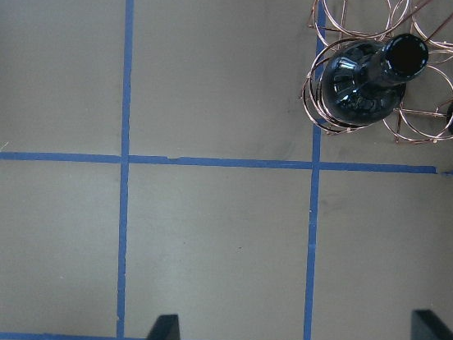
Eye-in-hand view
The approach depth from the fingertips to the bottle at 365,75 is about 14.1 cm.
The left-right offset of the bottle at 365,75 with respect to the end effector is 6.4 cm right.
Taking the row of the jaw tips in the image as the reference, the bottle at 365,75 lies above it.
